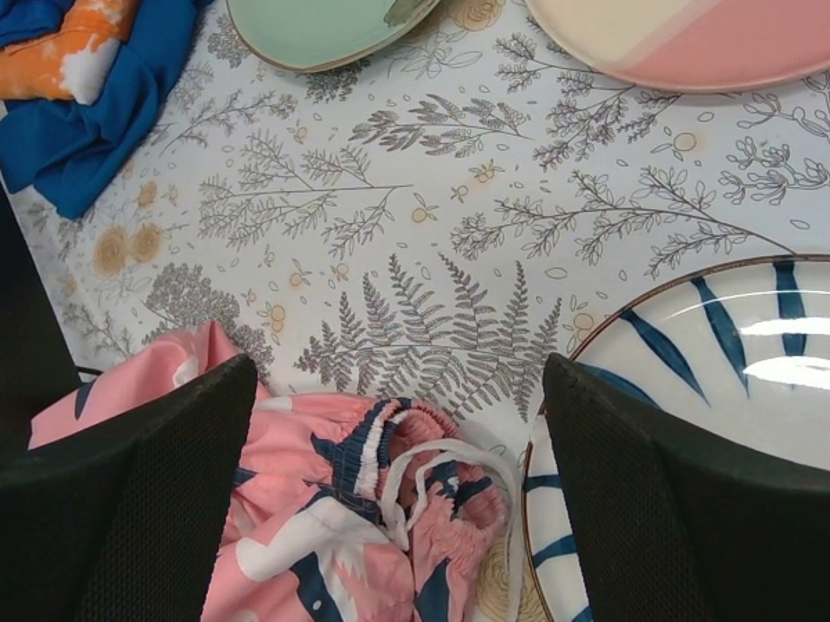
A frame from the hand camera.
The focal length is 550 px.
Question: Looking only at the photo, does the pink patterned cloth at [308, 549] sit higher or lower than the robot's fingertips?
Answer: lower

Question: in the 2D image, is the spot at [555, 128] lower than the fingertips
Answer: no

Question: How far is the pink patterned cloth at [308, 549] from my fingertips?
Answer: about 0.112 m

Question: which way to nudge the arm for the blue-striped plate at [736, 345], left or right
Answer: right

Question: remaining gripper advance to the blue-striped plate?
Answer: about 0.044 m

